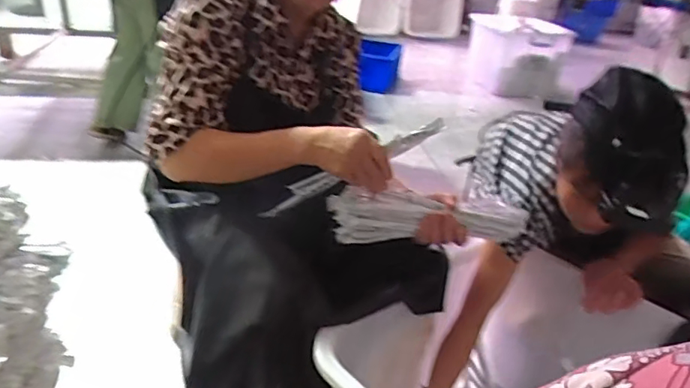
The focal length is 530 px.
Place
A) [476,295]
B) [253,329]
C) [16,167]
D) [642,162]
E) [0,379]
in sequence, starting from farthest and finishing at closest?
[16,167] → [476,295] → [253,329] → [642,162] → [0,379]

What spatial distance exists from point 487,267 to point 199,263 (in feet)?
1.639

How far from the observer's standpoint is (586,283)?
0.897 meters

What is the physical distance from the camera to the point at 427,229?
2.772 ft

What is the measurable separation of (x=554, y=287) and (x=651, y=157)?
41.4 centimetres

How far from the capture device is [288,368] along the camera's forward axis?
84.1cm

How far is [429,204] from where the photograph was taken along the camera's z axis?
0.844 m

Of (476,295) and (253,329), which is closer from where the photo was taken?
(253,329)

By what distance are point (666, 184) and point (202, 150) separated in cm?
72.6

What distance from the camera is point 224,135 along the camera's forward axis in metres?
0.897

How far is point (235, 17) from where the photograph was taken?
827mm

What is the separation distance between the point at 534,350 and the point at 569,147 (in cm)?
50.3

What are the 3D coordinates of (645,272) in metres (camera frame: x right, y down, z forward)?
(0.556, 0.144, 0.980)

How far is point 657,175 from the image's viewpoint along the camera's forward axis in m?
0.734

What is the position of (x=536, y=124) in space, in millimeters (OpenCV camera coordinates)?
(349, -127, 965)

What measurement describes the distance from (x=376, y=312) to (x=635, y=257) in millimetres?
480

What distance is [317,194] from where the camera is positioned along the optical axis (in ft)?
2.763

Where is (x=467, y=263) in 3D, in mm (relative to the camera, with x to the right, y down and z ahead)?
(229, 130, 987)

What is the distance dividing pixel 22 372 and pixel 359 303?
0.464 meters

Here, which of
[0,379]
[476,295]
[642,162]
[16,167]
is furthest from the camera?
[16,167]

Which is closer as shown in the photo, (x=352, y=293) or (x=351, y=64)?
(x=352, y=293)

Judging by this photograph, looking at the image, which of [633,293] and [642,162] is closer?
[642,162]

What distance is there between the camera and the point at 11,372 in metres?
0.636
